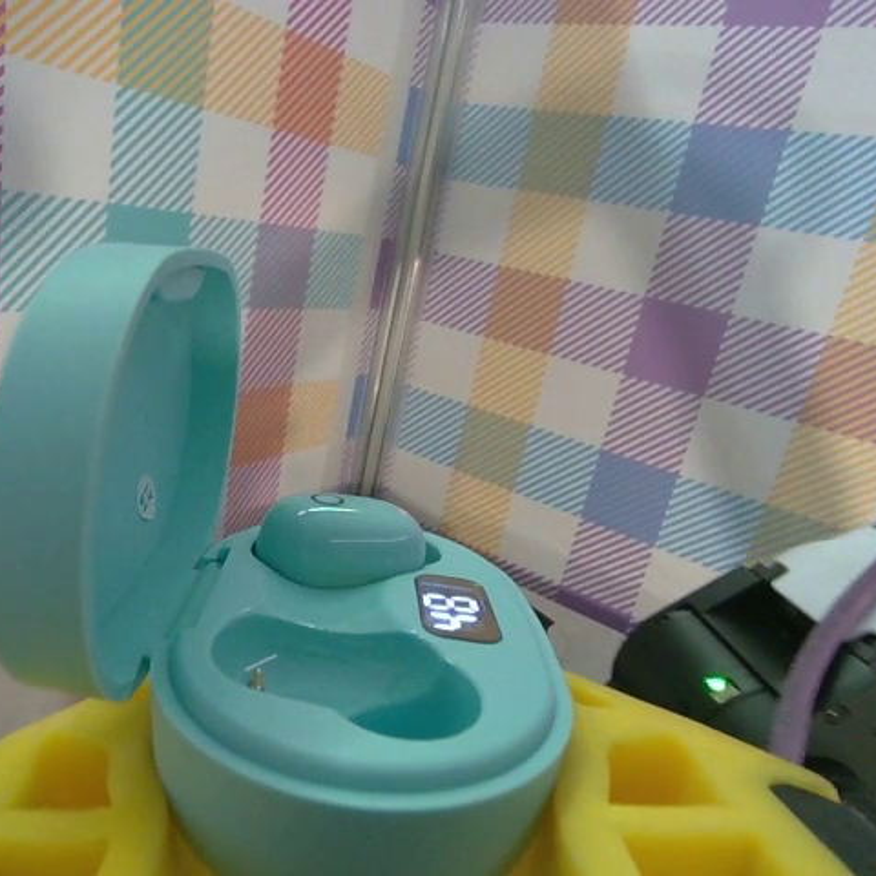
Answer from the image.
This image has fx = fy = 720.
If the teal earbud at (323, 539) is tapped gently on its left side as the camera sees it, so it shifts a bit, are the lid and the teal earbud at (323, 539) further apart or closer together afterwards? further apart
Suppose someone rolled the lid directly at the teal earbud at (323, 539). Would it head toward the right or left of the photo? right
